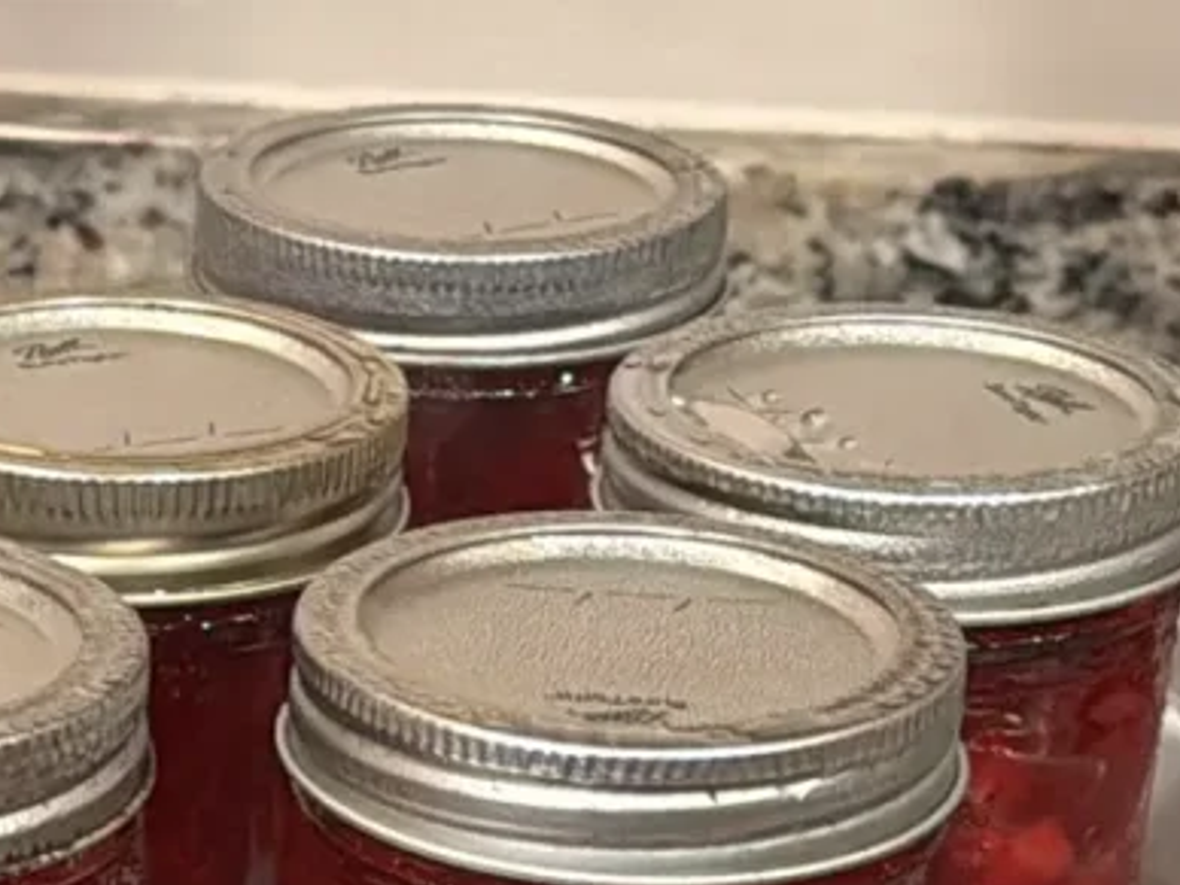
**Question:** Guess how far the gold-toned jar lid at column 126, row 436 is from the lens.
**Answer:** 599 mm

**Question:** i need the depth for the metal canning lid at column 624, row 704
**Answer:** 534 mm

**Question:** Which is closer to where the photo was taken from, the surface at column 810, row 114 or the surface at column 999, row 685?
**Answer:** the surface at column 999, row 685

**Question:** Can you tell how far the surface at column 296, row 478 is from the camera?
**Answer:** 582 mm

**Question:** What's the distance from my viewpoint to the surface at column 363, row 713?
**Answer:** 533 mm

